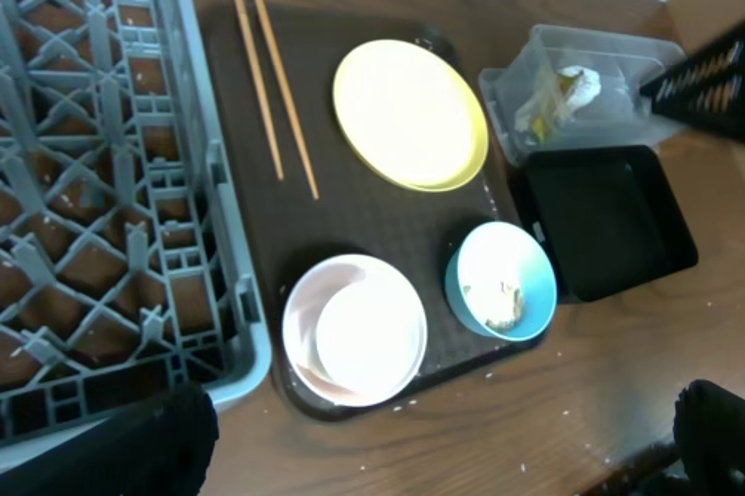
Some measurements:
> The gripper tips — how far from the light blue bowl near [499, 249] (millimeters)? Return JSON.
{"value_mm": 422}
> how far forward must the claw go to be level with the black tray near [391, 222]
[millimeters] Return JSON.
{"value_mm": 367}
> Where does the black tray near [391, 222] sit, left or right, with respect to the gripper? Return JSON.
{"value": "left"}
